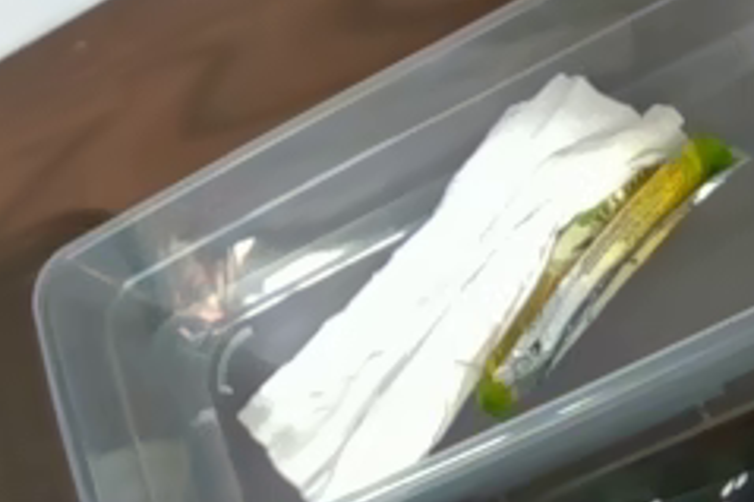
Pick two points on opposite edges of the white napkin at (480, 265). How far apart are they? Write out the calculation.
Actual size ~ 19.5 cm
Endpoints: (290, 481), (623, 105)
Size in the image = sqrt((623 - 290)**2 + (481 - 105)**2) = 502 px
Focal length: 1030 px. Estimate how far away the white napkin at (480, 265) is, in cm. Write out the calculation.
Distance = focal length * actual size / size in the image = 1030 * 19.5 / 502 = 40.0 cm
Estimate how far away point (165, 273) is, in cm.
39.8
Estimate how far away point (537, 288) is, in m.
0.385
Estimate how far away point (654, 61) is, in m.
0.389
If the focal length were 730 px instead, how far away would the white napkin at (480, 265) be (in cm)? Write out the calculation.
Distance = focal length * actual size / size in the image = 730 * 19.5 / 502 = 28.4 cm
